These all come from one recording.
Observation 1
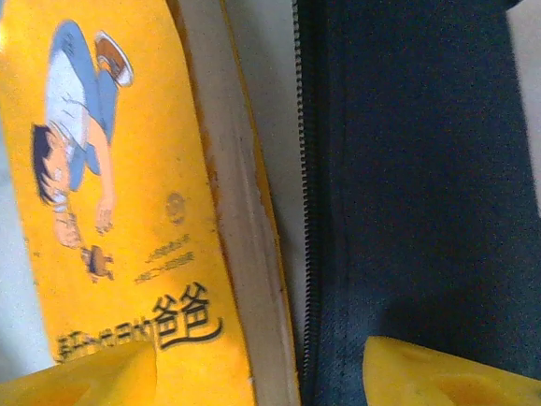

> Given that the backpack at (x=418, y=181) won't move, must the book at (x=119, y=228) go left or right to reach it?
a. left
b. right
b
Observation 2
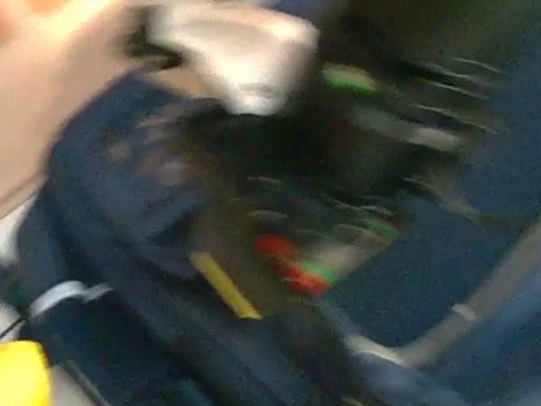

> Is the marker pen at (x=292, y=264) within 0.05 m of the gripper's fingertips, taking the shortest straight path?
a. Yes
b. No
b
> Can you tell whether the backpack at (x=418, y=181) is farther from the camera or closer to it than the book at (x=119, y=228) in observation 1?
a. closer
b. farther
a
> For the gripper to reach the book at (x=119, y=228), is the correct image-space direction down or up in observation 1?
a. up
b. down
a
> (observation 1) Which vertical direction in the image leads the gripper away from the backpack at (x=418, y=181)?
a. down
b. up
a
